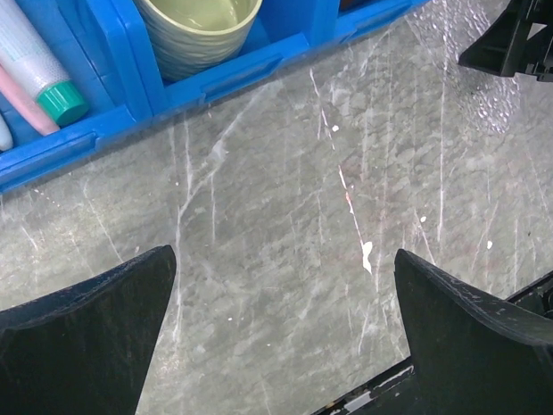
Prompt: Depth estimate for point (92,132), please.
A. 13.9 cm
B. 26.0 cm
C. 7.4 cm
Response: B

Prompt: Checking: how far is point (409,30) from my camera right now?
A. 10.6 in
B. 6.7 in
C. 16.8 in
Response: C

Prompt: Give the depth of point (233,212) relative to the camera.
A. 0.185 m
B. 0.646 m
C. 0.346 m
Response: C

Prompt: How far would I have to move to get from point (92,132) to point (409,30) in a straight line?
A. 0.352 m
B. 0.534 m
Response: A

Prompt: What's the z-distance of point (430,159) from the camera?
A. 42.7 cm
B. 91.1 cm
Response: A

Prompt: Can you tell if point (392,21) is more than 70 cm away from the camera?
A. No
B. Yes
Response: A

